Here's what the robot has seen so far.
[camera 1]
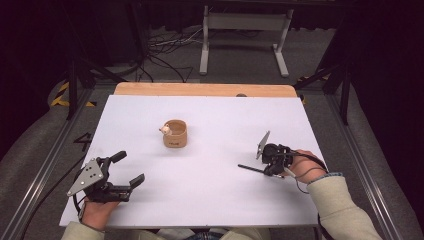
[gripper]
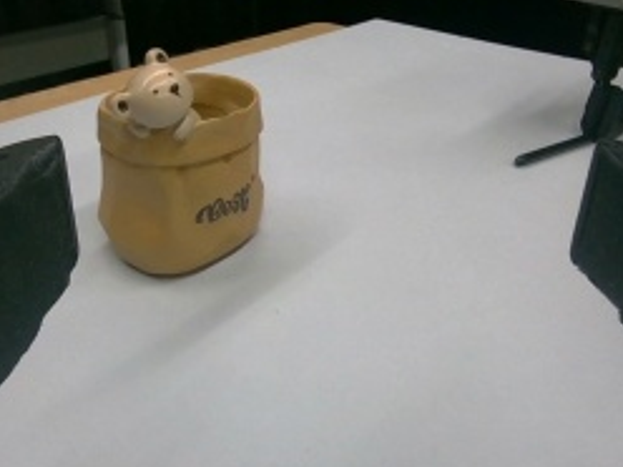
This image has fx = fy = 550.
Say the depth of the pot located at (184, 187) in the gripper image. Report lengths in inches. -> 9.6
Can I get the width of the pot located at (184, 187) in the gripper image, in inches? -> 2.9
